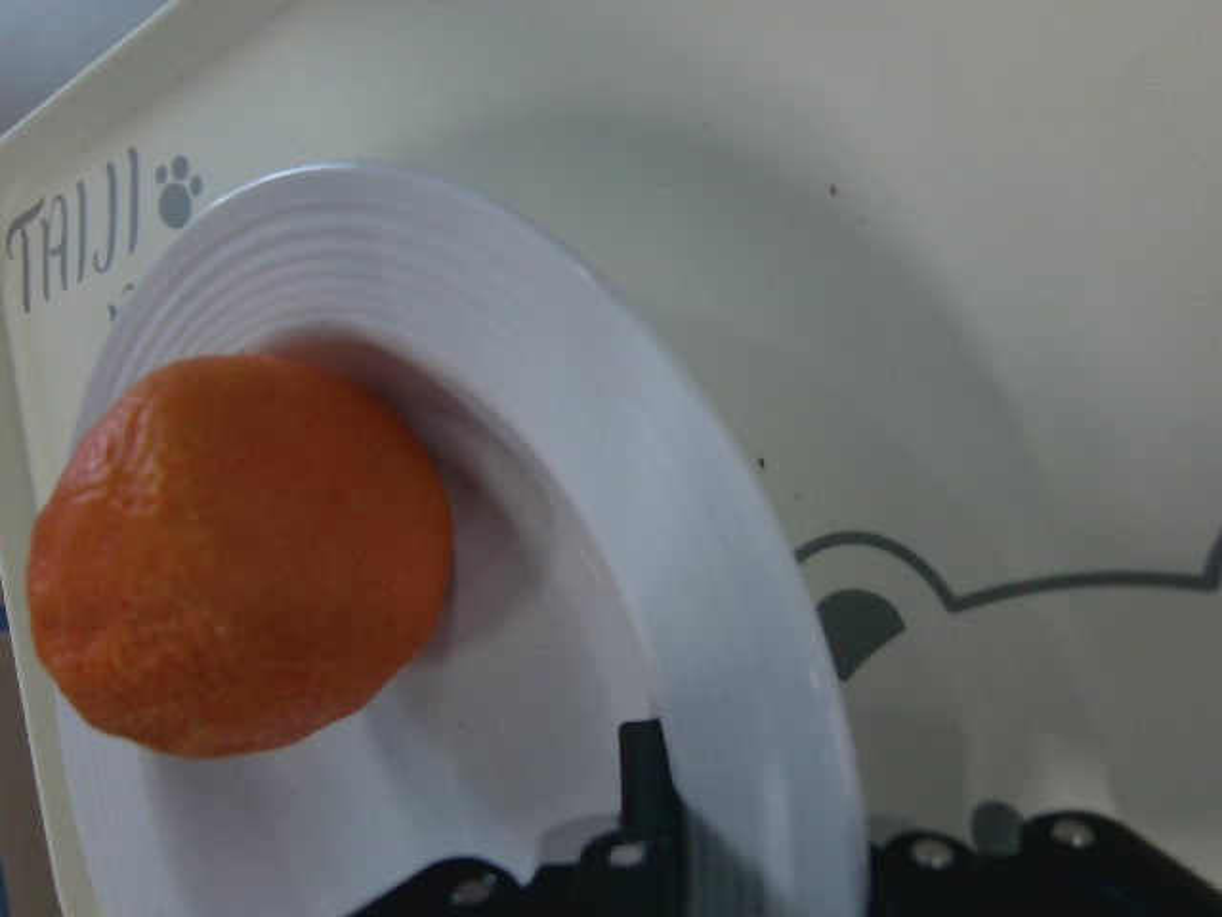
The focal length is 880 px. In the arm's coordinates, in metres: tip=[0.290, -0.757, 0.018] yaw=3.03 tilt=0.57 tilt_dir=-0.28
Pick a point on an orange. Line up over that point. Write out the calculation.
Orange: pixel (243, 545)
Spot straight below the gripper: (710, 764)
Offset right in the picture ≈ -0.050 m
Offset up in the picture ≈ 0.047 m
Picture right, in the arm's axes = (cos(yaw), sin(yaw)) = (cos(3.03), sin(3.03)) = (-0.994, 0.111)
Picture up, in the arm's axes = (-sin(yaw), cos(yaw)) = (-0.111, -0.994)
Move = offset right * picture right + offset up * picture up = -0.050 * (-0.994, 0.111) + 0.047 * (-0.111, -0.994) = (0.044, -0.052) m
Goal = tip + move = (0.290, -0.757) + (0.044, -0.052) = (0.334, -0.809) m
Length of the move = sqrt(0.044^2 + (-0.052)^2) = 0.068 m
Already lined up (within 0.02 m)? 0.068 >= 0.02, so no
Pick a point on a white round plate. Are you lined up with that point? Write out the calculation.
White round plate: pixel (631, 583)
Spot straight below the gripper: (710, 764)
Offset right in the picture ≈ 0.010 m (as if seen from straight overhead; perspective puts the point's pixel left of the landing spot)
Offset up in the picture ≈ 0.041 m
Picture right, in the arm's axes = (cos(yaw), sin(yaw)) = (cos(3.03), sin(3.03)) = (-0.994, 0.111)
Picture up, in the arm's axes = (-sin(yaw), cos(yaw)) = (-0.111, -0.994)
Move = offset right * picture right + offset up * picture up = 0.010 * (-0.994, 0.111) + 0.041 * (-0.111, -0.994) = (-0.014, -0.040) m
Goal = tip + move = (0.290, -0.757) + (-0.014, -0.040) = (0.276, -0.797) m
Length of the move = sqrt((-0.014)^2 + (-0.040)^2) = 0.042 m
Lined up (within 0.02 m)? 0.042 >= 0.02, so no
